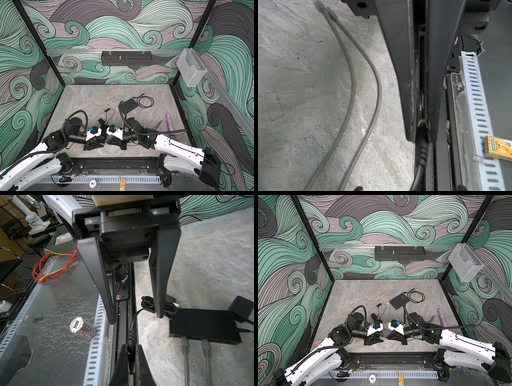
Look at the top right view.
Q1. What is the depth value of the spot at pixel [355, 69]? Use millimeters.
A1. 400 mm

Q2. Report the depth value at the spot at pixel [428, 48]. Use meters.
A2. 0.090 m

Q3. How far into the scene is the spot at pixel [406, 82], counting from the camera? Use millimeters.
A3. 97 mm

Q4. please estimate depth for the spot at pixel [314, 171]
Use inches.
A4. 11.7 in

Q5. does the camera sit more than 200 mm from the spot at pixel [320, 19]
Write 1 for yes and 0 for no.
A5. 1

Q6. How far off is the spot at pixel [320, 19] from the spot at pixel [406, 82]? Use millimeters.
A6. 449 mm

